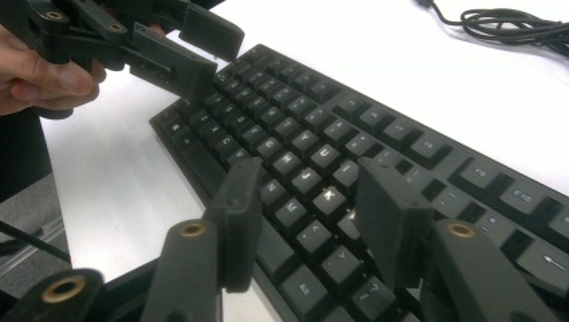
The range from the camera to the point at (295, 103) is 20.6 cm.
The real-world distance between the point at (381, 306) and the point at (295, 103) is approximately 13.7 cm.
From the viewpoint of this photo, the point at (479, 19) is 23.9 cm away.
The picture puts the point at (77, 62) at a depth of 16.6 cm.
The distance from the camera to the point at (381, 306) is 11.7 cm.
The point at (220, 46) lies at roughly 20.2 cm from the camera.
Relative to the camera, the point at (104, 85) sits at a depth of 34.6 cm.
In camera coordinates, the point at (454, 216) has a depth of 13.0 cm.
